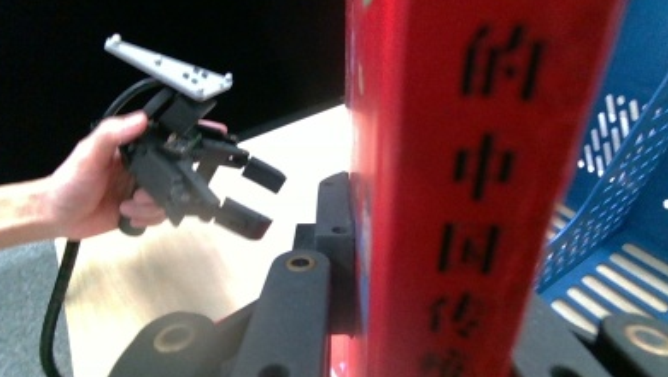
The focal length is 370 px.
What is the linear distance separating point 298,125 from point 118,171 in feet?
1.11

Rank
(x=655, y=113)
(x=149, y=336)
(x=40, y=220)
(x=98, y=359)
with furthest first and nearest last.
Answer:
(x=98, y=359) → (x=40, y=220) → (x=655, y=113) → (x=149, y=336)

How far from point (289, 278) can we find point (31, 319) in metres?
1.41

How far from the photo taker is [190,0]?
2.487 ft

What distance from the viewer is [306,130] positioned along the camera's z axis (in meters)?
0.60

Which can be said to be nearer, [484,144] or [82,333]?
[484,144]

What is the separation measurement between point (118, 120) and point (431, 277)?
0.968ft

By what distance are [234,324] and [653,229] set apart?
449mm

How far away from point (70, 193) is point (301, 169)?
284 mm

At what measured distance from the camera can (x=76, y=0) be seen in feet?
2.15

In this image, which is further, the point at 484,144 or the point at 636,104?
the point at 636,104

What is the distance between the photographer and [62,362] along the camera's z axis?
98.9cm

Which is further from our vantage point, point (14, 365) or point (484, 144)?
point (14, 365)

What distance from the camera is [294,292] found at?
6.6 centimetres

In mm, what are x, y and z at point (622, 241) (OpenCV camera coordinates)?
(299, 55, 381)

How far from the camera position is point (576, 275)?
13.92 inches

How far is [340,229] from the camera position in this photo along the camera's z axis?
0.09 metres

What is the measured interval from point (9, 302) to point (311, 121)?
47.20 inches

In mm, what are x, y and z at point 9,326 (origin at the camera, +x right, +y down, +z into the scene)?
(-948, 404, 1091)

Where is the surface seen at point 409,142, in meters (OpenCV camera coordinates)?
(0.007, -0.005, 0.037)

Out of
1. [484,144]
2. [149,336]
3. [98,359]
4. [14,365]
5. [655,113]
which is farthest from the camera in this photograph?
[14,365]

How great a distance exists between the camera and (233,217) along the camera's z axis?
277 millimetres

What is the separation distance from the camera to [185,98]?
27.1cm
